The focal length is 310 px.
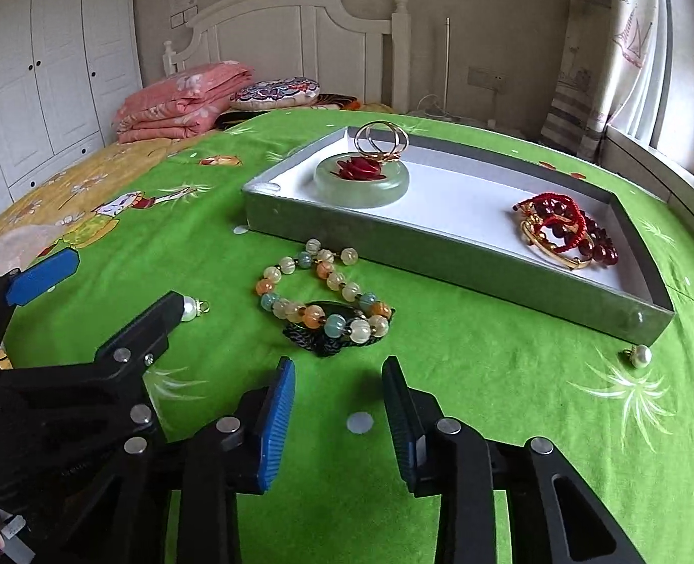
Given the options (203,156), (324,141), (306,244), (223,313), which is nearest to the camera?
(223,313)

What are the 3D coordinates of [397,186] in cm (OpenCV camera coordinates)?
(3.8, -7.2, 22.8)

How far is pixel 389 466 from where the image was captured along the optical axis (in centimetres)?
10.1

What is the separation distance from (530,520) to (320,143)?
11.69 inches

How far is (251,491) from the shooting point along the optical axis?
0.061m

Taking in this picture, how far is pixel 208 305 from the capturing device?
16.2cm

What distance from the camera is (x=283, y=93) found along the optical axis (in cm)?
100.3

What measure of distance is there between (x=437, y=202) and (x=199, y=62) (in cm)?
196.4

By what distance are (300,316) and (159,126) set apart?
1541 millimetres

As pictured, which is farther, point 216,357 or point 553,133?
point 553,133

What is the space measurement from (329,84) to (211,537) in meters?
1.611

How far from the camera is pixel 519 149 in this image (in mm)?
381

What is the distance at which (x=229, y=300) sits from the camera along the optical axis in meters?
0.166

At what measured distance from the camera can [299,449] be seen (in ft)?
0.349

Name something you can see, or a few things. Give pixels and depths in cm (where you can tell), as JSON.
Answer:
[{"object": "bracelet", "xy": [326, 301]}, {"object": "tray", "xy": [437, 245], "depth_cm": 15.7}]

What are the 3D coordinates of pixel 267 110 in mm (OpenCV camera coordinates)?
(-292, -645, 1015)

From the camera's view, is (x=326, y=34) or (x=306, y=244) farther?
(x=326, y=34)

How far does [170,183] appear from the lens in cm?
30.0
